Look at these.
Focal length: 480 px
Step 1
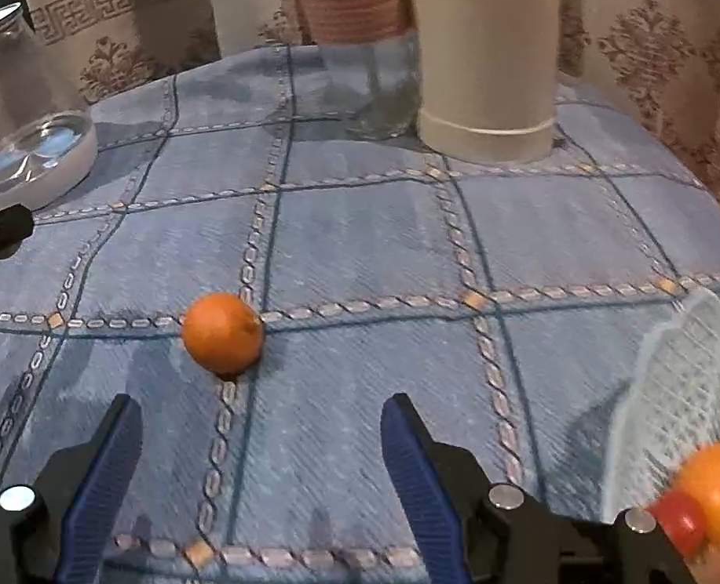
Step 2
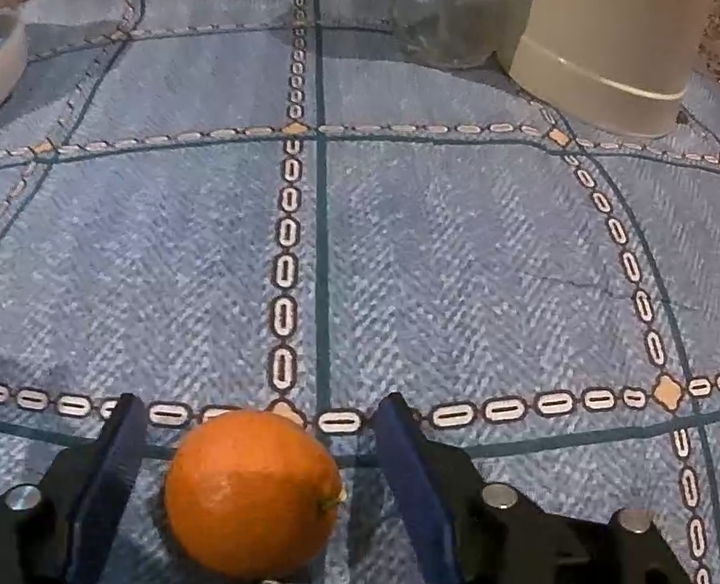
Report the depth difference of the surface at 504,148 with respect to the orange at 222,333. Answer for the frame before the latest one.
~14.1 centimetres

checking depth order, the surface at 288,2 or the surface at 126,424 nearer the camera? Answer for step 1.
the surface at 126,424

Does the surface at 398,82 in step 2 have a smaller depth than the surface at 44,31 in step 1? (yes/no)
yes

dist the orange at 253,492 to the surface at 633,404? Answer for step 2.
~11.7 centimetres

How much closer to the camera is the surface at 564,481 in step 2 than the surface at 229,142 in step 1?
29.9 centimetres

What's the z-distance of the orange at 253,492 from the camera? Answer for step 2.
~8.5 centimetres

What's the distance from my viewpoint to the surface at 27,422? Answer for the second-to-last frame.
~20.8 centimetres

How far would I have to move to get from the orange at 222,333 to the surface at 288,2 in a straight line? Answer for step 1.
~41.0 centimetres

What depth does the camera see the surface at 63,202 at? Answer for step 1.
~38.2 centimetres

